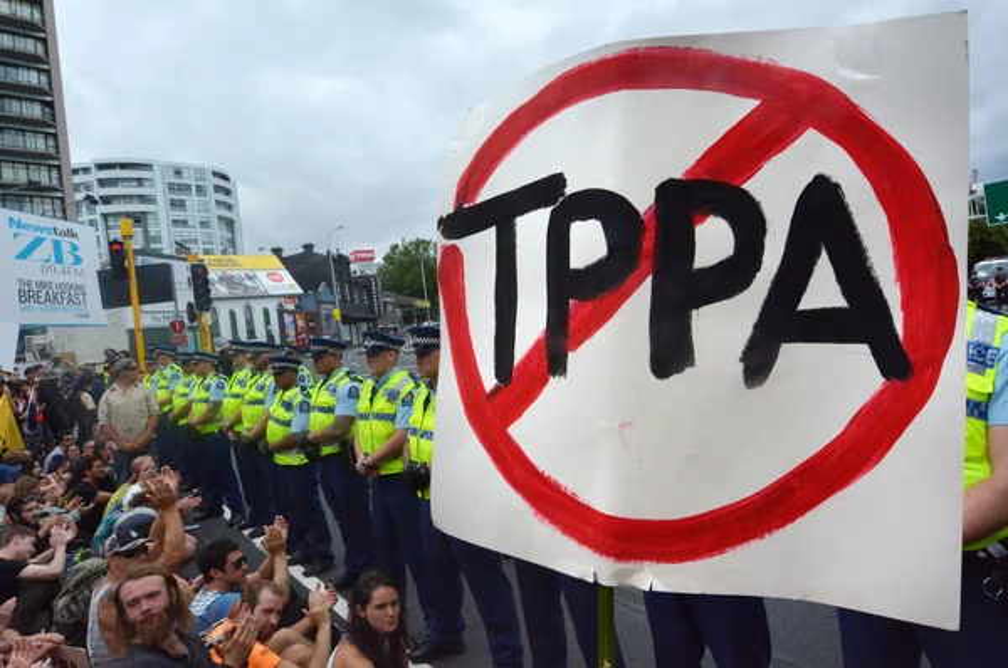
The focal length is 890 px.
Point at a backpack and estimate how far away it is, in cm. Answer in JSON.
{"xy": [78, 601], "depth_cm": 396.7}
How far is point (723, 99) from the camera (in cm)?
222.2
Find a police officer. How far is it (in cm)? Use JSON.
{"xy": [390, 467], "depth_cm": 488.6}
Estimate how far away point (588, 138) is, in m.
2.31
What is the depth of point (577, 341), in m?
2.31
